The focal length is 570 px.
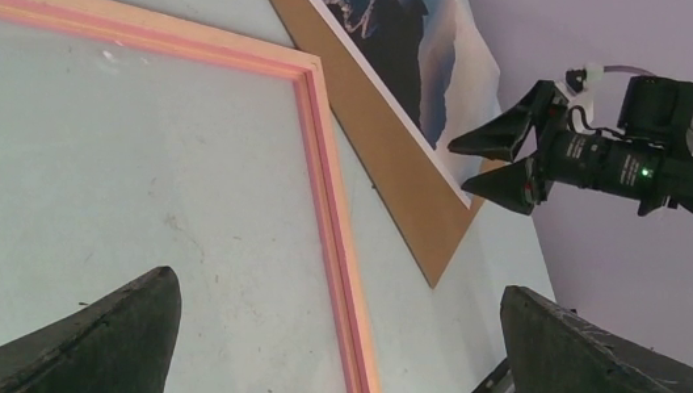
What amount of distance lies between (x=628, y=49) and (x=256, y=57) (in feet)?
1.860

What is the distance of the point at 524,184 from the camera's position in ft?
2.100

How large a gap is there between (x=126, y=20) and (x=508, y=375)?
1.852ft

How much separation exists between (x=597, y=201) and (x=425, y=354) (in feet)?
1.397

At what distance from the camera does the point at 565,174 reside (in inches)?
23.43

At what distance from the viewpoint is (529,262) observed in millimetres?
811

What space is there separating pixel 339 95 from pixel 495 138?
0.581 ft

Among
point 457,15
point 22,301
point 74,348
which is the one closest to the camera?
point 74,348

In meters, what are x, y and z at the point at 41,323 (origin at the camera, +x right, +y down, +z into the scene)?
(-0.169, 0.071, 0.306)

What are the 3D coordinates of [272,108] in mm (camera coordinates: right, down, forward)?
(-63, -74, 487)

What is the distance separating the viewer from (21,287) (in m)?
0.303

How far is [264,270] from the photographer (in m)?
0.438

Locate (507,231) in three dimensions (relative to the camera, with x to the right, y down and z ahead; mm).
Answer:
(221, 49, 774)

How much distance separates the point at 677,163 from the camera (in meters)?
0.527

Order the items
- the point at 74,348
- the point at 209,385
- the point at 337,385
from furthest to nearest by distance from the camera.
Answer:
the point at 337,385, the point at 209,385, the point at 74,348

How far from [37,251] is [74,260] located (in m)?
0.021

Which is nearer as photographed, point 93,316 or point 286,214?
point 93,316

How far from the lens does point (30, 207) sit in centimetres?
31.7

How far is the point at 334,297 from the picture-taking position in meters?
0.486

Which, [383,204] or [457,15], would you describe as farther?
[457,15]

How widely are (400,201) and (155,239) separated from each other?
289 mm

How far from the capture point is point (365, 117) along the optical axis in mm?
582

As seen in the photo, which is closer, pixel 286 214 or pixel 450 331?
pixel 286 214
